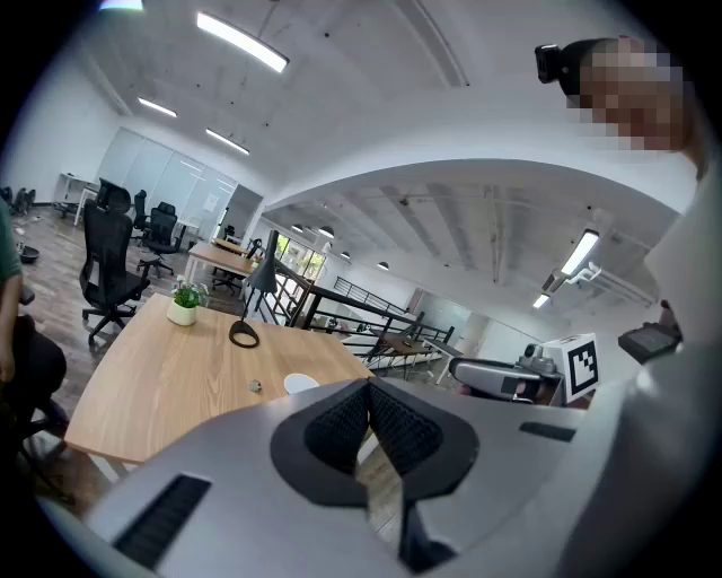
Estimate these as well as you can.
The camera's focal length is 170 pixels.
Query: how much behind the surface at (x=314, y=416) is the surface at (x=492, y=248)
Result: About 3.4 meters
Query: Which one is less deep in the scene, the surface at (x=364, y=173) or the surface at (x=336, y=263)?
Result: The surface at (x=364, y=173)
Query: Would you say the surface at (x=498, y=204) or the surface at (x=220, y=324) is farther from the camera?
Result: The surface at (x=498, y=204)
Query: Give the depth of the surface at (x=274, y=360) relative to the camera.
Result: About 0.7 meters
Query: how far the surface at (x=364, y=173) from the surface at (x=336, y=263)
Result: About 5.3 meters
